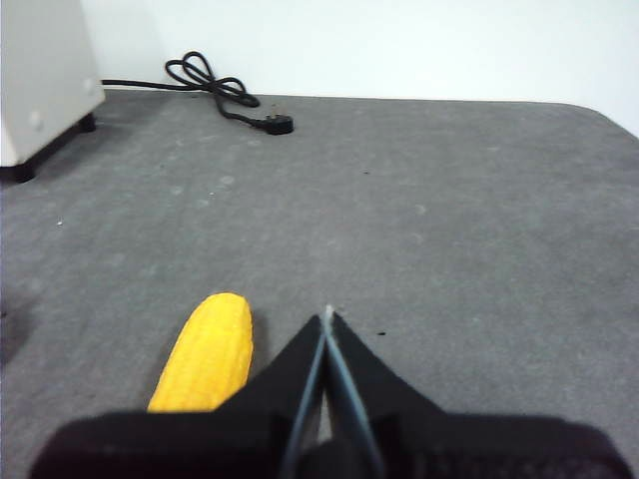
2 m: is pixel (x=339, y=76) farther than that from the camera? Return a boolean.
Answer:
false
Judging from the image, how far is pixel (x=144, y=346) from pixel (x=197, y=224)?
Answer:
about 0.143 m
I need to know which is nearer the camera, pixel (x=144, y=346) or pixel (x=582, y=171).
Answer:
pixel (x=144, y=346)
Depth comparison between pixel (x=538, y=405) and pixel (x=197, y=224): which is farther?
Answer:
pixel (x=197, y=224)
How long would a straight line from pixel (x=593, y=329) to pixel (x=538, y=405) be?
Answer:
about 0.085 m
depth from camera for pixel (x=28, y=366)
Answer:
about 0.259 m
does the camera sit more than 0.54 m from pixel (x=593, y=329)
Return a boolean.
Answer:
false
